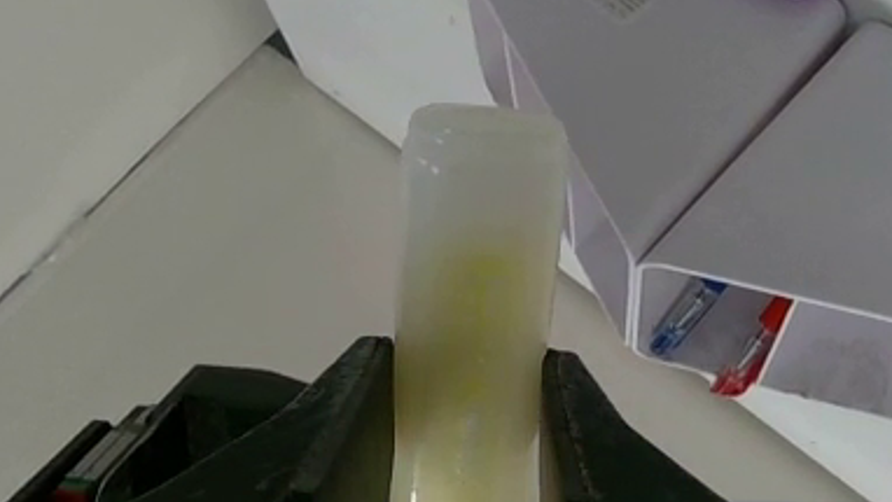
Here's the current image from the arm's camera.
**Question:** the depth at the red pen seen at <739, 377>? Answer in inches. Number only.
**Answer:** 14.6

